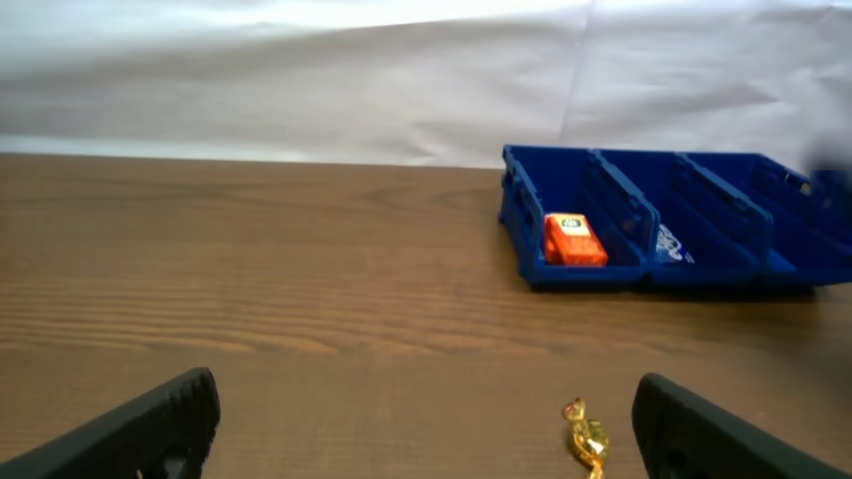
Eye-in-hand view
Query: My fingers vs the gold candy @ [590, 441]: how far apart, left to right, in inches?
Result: Probably 3.8 in right.
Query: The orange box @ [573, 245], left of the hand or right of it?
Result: Looks like right.
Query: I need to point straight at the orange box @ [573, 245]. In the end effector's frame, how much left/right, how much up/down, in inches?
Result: Go 4.7 in right and 3.8 in down.
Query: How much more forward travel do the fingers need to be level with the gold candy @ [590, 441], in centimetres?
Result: Close to 11.0 cm.
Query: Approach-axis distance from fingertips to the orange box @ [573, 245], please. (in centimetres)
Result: Looks like 27.0 cm.
